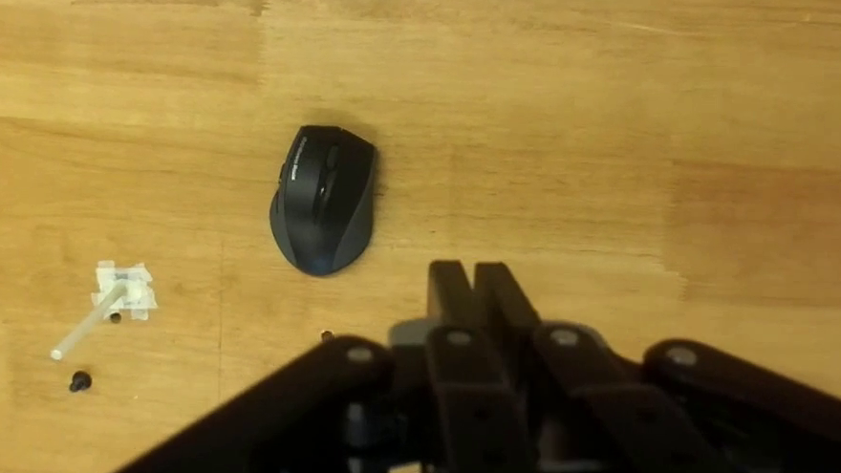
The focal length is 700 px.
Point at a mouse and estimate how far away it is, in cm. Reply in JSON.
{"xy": [328, 171], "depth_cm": 45.1}
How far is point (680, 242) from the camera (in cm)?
47.2
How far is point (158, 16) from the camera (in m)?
0.473
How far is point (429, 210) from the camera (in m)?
0.484
